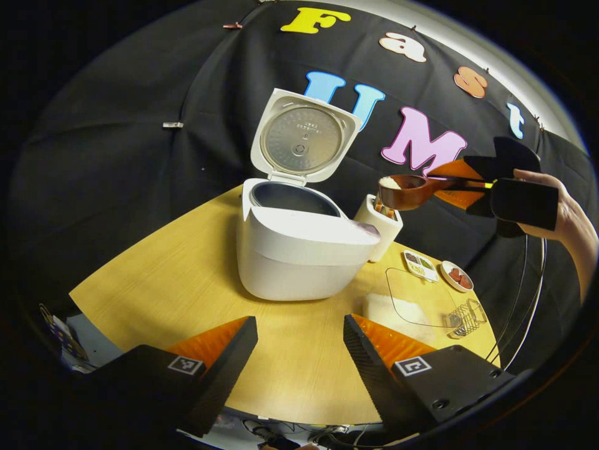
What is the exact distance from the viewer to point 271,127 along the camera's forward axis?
406mm

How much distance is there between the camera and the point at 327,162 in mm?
509

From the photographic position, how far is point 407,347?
8.4 cm

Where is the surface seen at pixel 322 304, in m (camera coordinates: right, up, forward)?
(0.048, -0.189, 0.390)

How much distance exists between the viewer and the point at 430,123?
1.987 ft

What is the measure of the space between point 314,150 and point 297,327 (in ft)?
1.501

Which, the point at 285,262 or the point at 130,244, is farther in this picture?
the point at 130,244

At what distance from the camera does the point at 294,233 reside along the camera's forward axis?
0.833 feet

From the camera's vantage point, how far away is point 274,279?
29.5 cm

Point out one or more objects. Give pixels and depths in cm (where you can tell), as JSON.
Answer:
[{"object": "table", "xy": [172, 281], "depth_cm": 30.7}, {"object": "rice cooker", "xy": [304, 250], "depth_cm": 26.6}, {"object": "wooden spoon", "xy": [406, 190]}]

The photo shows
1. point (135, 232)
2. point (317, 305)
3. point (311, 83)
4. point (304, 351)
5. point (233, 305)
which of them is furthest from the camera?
point (135, 232)

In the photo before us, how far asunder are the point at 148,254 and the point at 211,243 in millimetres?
159

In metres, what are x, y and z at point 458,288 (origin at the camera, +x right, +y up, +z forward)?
(0.642, -0.283, 0.572)

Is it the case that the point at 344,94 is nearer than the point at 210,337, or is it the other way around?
the point at 210,337

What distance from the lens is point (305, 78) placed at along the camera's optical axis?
60.3 centimetres

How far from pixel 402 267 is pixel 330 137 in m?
0.533

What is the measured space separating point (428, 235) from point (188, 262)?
99.0cm

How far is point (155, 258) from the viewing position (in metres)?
0.333
